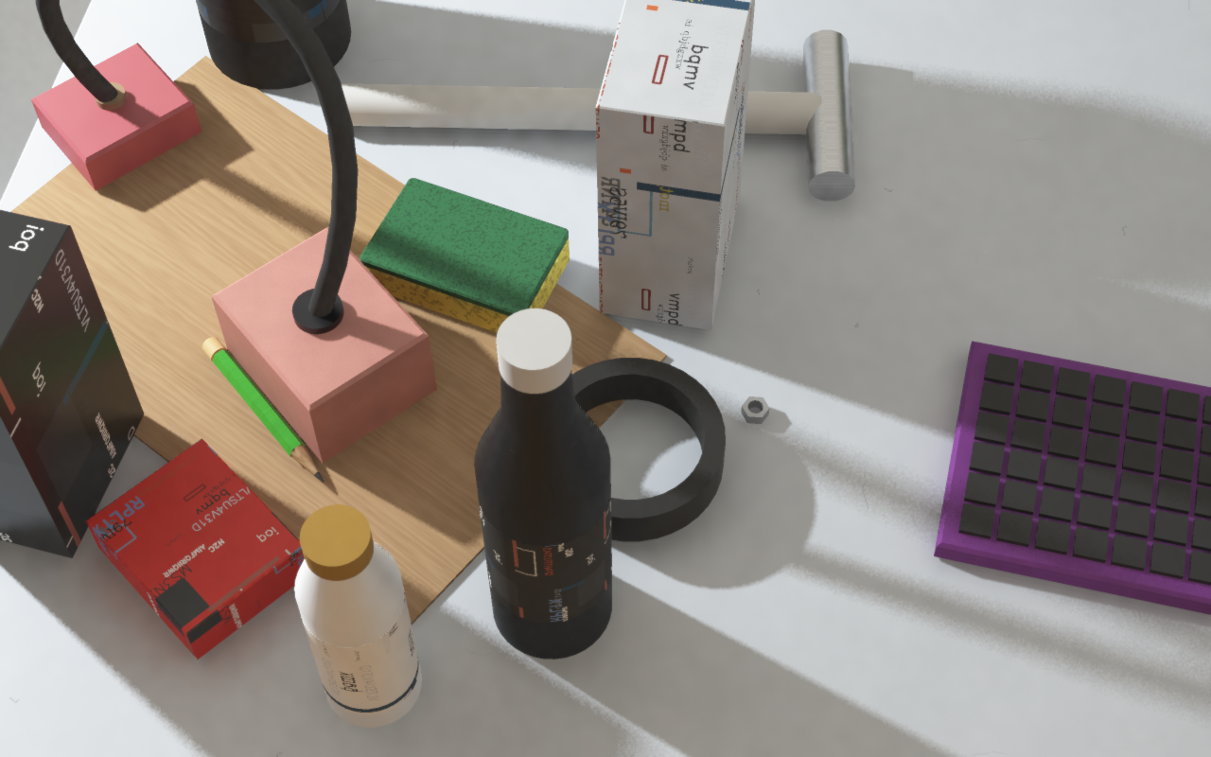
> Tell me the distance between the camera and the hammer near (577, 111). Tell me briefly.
Roughly 109.7cm from the viewpoint.
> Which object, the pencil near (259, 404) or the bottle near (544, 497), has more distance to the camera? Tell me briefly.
The pencil is the farther one.
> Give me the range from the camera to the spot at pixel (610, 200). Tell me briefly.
Roughly 95.5cm.
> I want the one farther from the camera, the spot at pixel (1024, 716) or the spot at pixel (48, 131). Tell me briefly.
The spot at pixel (48, 131), by depth.
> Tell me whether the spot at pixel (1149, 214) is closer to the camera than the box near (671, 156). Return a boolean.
False
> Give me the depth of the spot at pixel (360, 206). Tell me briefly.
It's roughly 108.3cm from the lens.
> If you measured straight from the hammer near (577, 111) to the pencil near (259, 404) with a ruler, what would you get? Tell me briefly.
Just about 25.8cm.
